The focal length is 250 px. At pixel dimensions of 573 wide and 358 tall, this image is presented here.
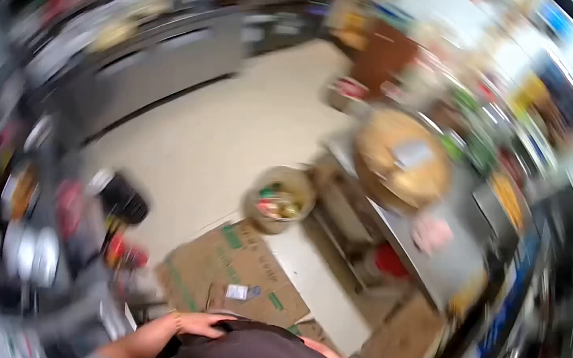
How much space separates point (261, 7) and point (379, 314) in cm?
234.1

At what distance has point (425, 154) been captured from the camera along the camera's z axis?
0.762 metres

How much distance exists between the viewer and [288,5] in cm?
167.2

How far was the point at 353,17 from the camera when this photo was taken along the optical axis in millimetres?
1707

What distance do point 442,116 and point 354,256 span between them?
859 mm

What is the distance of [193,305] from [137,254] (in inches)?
16.92

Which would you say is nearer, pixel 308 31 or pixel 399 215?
pixel 399 215

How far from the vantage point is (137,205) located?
1.215 meters

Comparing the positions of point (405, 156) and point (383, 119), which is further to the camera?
point (383, 119)

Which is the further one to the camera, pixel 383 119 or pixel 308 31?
pixel 308 31

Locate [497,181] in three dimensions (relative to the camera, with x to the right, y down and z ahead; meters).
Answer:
(0.991, -0.004, 0.829)

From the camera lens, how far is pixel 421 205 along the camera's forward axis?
721 mm

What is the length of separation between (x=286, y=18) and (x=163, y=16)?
3.421ft

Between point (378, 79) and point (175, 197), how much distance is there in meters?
1.680

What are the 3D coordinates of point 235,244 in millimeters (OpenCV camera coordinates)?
(-302, 381, 1385)

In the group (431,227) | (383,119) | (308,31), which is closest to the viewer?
(431,227)

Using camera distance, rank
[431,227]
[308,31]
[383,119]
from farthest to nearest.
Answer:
[308,31] → [383,119] → [431,227]

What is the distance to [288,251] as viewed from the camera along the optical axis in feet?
4.503

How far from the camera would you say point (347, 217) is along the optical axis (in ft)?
3.684

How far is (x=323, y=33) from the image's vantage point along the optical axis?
1.957 metres

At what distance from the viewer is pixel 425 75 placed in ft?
4.090

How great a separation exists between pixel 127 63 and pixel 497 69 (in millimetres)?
2410

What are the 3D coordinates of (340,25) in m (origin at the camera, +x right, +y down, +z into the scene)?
(0.457, -1.378, 1.827)
